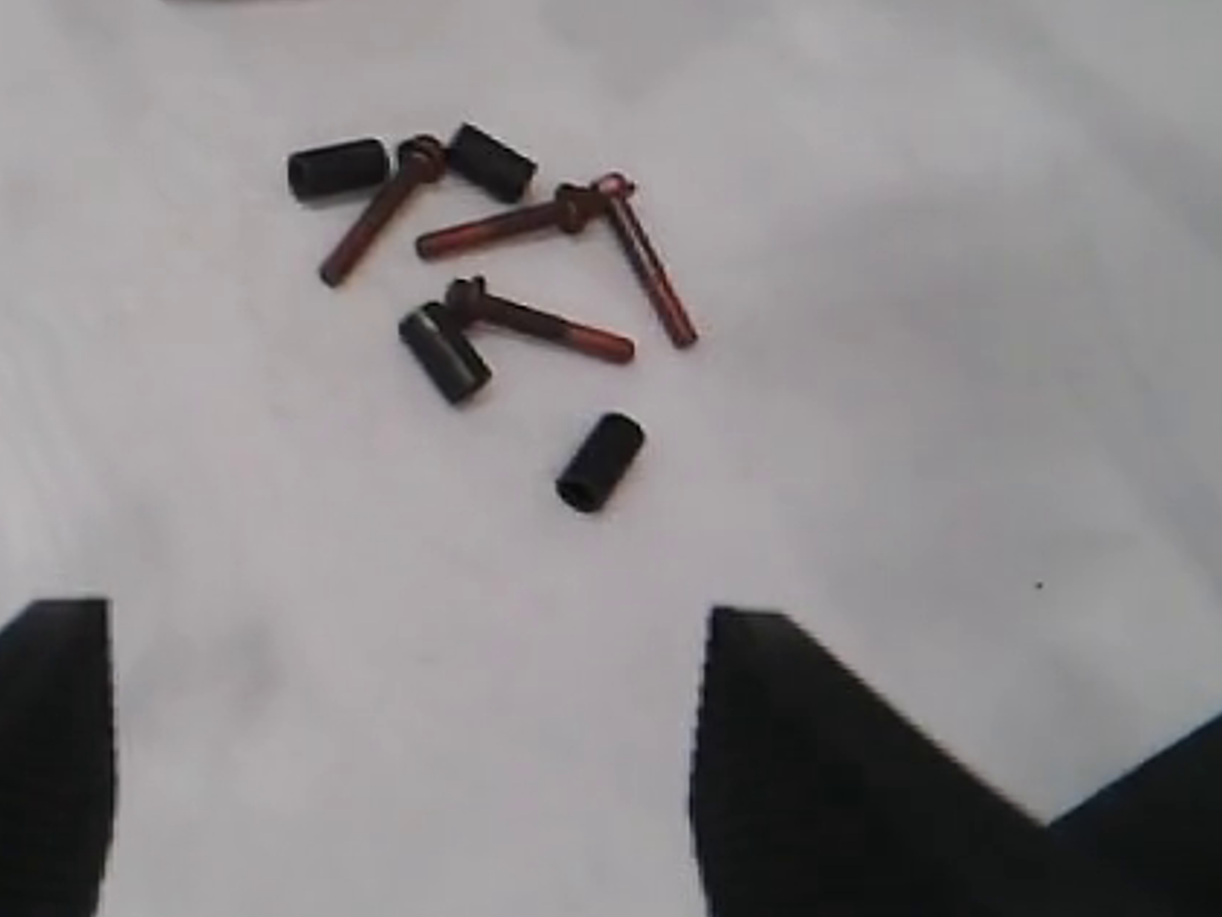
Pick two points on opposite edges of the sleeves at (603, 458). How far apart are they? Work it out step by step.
Real size ≈ 3.7 cm
Edge pixels: (571, 507), (631, 418)
Size in the image = √((631 - 571)² + (507 - 418)²) = 107 px
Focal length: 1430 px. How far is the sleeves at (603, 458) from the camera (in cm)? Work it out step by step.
Depth = focal length · real size / size in the image = 1430 · 3.7 / 107 = 49.4 cm
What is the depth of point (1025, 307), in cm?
59.2
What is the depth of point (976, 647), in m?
0.501
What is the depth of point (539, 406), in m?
0.495
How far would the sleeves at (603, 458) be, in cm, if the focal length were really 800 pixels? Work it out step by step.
Depth = focal length · real size / size in the image = 800 · 3.7 / 107 = 27.7 cm
